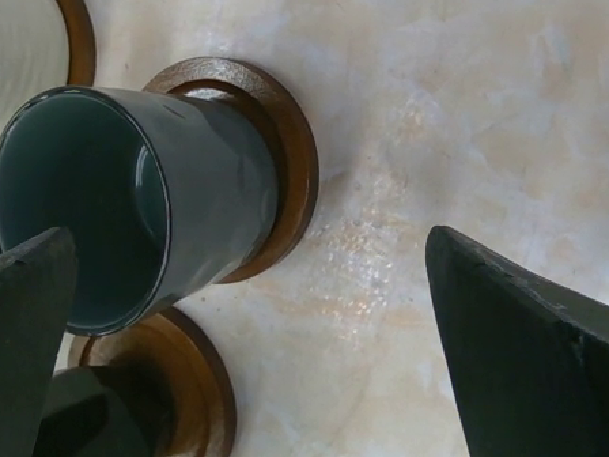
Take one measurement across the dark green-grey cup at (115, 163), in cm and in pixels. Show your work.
Physical size ≈ 8.3 cm
Opposite edges: (77, 87), (182, 297)
Size in pixels = sqrt((182 - 77)^2 + (297 - 87)^2) = 235 px
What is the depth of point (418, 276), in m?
0.251
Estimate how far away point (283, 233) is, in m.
0.267
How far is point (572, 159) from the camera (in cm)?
21.9
